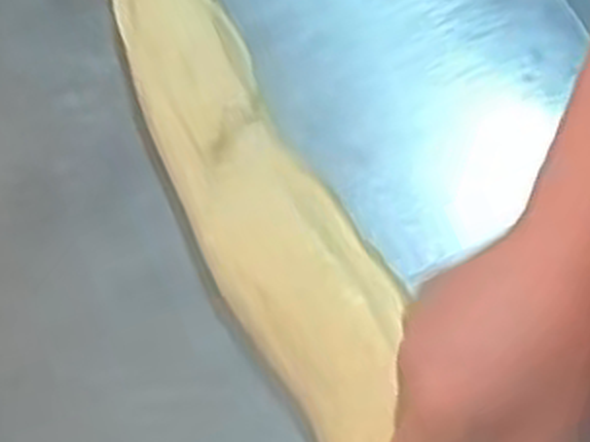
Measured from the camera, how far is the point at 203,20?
2.204 feet

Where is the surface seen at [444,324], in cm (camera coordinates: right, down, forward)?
(5.6, 3.8, 43.1)

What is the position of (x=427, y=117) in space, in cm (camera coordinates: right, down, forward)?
(7.7, -6.0, 66.5)

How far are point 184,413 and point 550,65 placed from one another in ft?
0.939

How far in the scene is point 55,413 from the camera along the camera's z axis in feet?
2.006

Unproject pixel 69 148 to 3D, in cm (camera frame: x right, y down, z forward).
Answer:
(-12.7, -4.2, 66.9)

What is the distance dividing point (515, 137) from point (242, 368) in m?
0.200

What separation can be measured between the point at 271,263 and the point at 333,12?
183 mm

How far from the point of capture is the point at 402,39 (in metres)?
0.692

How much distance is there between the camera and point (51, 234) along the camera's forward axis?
647 mm

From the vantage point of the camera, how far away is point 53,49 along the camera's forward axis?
696 mm

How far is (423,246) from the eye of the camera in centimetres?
63.0

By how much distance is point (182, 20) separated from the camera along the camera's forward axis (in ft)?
2.204

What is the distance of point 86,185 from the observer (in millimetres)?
661

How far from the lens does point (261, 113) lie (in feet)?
2.117

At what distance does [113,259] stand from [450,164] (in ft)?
0.634
